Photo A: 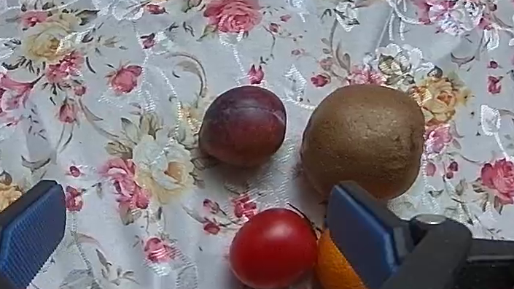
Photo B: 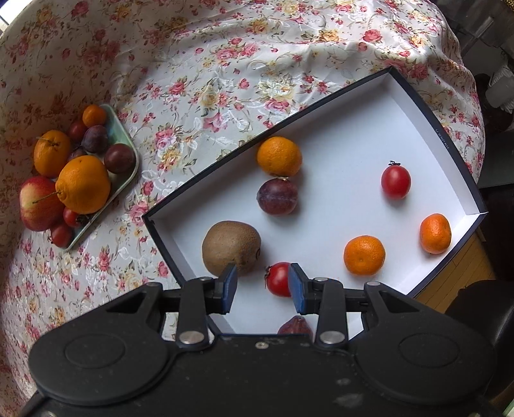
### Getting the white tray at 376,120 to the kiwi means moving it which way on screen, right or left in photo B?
Left.

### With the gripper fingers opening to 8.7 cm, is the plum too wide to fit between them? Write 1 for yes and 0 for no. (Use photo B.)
0

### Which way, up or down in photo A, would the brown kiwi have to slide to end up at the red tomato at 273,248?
Down.

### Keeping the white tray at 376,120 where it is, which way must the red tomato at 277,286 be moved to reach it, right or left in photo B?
Right.

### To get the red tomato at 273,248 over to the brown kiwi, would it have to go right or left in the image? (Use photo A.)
Right.

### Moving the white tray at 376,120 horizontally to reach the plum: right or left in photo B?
Left.

